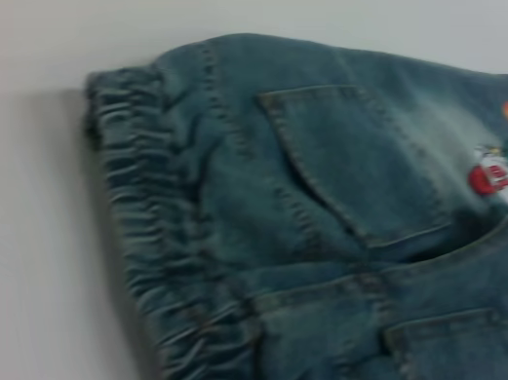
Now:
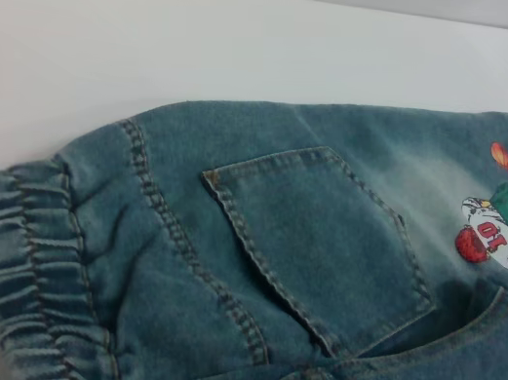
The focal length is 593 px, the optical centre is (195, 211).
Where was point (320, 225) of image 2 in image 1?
[354, 148]
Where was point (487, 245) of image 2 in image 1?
[494, 183]
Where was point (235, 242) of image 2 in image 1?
[283, 152]
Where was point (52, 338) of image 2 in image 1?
[147, 206]
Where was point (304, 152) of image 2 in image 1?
[340, 88]
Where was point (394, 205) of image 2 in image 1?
[416, 140]
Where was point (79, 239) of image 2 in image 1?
[169, 133]
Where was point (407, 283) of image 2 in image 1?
[425, 202]
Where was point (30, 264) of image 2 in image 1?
[135, 148]
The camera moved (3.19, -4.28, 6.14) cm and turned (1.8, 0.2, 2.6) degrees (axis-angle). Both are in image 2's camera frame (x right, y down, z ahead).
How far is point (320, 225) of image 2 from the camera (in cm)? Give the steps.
Same point in image 1: (354, 148)
Lens distortion: small
Without the rotation = (354, 148) rotated by (-1.8, -0.2, -2.6) degrees = (349, 160)
Disparity in y = 160 − 225 = -65 px
Pixels from centre = 160 − 211 = -51 px
Depth = (focal length × move down − pixels from centre × move ahead) / disparity = (593 × (-4.28) − (-51) × 6.14) / (-65) = (-2538.04 − (-313.14)) / (-65) = -2224.9 / (-65) = 34.2 cm
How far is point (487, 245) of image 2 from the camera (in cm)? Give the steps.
Same point in image 1: (494, 183)
Lens distortion: small
Without the rotation = (494, 183) rotated by (-1.8, -0.2, -2.6) degrees = (490, 188)
Disparity in y = 188 − 245 = -57 px
Pixels from centre = 188 − 211 = -23 px
Depth = (focal length × move down − pixels from centre × move ahead) / disparity = (593 × (-4.28) − (-23) × 6.14) / (-57) = (-2538.04 − (-141.22)) / (-57) = -2396.82 / (-57) = 42.0 cm
